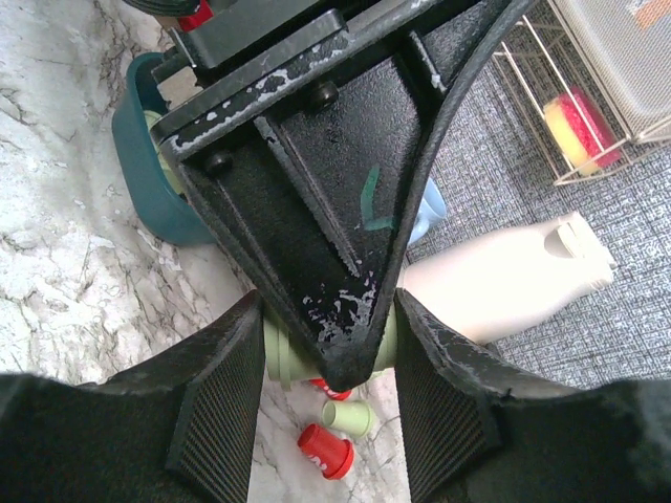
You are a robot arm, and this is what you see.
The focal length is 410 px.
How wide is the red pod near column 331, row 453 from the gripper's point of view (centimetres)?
2.9 cm.

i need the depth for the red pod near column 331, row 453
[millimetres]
353 mm.

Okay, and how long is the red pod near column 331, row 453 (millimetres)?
51 mm.

